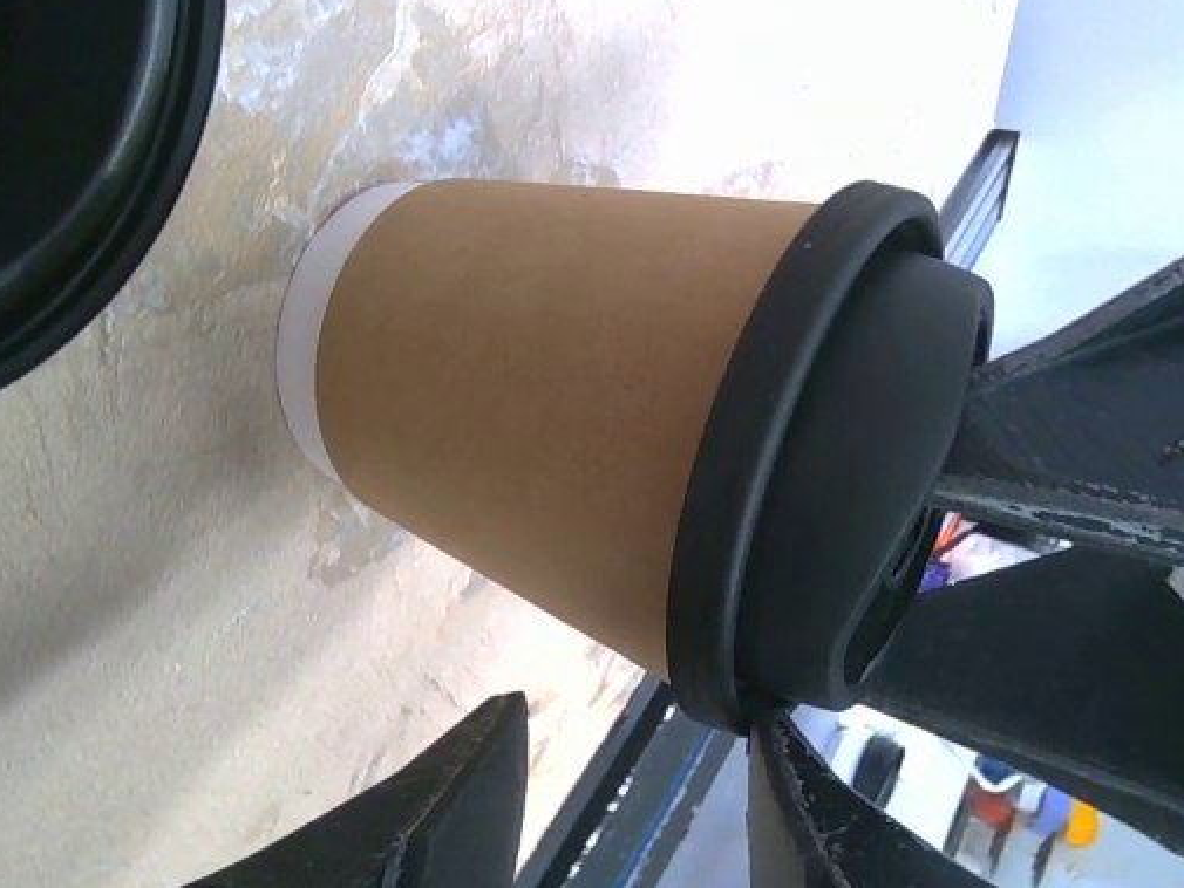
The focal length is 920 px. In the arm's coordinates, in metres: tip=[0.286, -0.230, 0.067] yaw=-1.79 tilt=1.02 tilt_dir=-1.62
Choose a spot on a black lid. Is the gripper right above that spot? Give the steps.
Black lid: pixel (59, 99)
Going straight down, the gripper lands at: (316, 556)
Gap right in the picture ≈ -0.033 m
Gap up in the picture ≈ 0.092 m
Picture right, in the arm's axes = (cos(yaw), sin(yaw)) = (cos(-1.79), sin(-1.79)) = (-0.217, -0.976)
Picture up, in the arm's axes = (-sin(yaw), cos(yaw)) = (0.976, -0.217)
Move = gap right · picture right + gap up · picture up = -0.033 · (-0.217, -0.976) + 0.092 · (0.976, -0.217) = (0.097, 0.012) m
New position = tip + move = (0.286, -0.230) + (0.097, 0.012) = (0.383, -0.218) m
Distance to move = √(0.097² + 0.012²) = 0.098 m
Lined up (within 0.02 m)? 0.098 ≥ 0.02, so no
